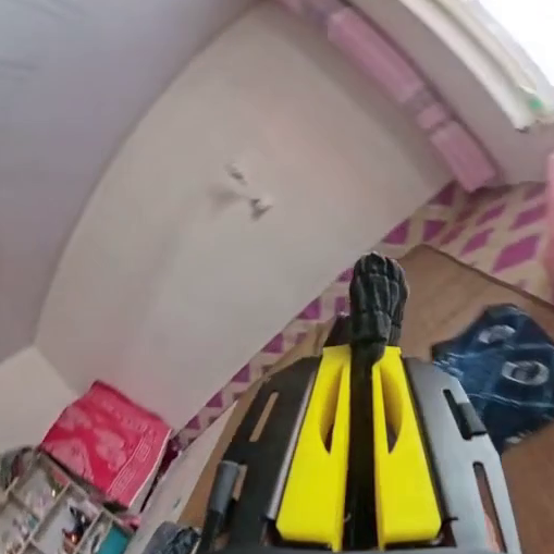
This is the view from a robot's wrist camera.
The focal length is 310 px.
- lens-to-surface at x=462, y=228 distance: 1.5 metres
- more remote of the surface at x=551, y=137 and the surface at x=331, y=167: the surface at x=331, y=167
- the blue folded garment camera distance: 0.5 metres
